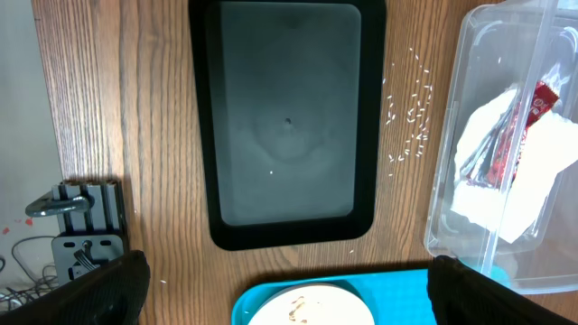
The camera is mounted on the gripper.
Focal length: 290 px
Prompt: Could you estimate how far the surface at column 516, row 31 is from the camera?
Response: 34.4 cm

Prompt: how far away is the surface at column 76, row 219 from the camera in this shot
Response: 30.5 cm

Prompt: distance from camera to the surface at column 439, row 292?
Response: 8.9 cm

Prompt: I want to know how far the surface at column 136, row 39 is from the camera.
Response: 28.9 cm

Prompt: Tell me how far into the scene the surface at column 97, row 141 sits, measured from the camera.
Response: 30.7 cm

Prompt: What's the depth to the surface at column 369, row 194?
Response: 37.5 cm

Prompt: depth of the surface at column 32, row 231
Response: 99.4 cm

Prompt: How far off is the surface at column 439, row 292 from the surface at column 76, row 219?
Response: 34.6 cm

